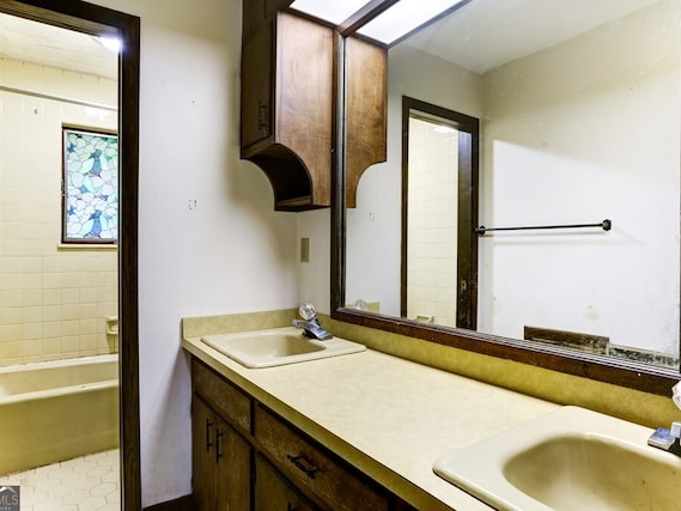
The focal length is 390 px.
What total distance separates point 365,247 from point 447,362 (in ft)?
2.28

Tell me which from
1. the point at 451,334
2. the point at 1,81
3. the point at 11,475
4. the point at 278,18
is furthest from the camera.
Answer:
the point at 1,81

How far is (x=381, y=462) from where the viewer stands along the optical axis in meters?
0.67

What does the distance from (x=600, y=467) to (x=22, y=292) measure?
11.0ft

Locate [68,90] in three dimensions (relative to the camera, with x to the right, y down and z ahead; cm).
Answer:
(-196, -119, 277)

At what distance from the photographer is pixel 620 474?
0.74 m

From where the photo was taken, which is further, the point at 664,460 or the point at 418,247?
the point at 418,247

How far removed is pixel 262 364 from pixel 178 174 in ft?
3.03

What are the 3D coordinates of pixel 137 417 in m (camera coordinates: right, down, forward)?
(-0.83, 0.66, 1.57)

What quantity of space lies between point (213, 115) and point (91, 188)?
177cm

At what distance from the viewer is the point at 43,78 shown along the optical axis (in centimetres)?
268

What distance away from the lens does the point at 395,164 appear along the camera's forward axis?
176 cm

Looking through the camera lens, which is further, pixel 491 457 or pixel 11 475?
pixel 11 475

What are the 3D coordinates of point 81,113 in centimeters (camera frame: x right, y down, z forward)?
(-191, -105, 283)

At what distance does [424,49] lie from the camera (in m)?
1.64

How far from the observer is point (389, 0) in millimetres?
1486

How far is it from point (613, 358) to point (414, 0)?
1.36m

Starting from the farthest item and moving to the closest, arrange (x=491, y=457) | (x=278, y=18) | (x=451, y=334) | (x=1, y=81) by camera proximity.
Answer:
(x=1, y=81)
(x=278, y=18)
(x=451, y=334)
(x=491, y=457)

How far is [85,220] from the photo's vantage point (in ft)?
9.47

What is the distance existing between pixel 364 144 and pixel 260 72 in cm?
52

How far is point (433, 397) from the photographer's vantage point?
99cm

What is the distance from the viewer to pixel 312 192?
1.65m

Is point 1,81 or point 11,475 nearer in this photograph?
point 11,475
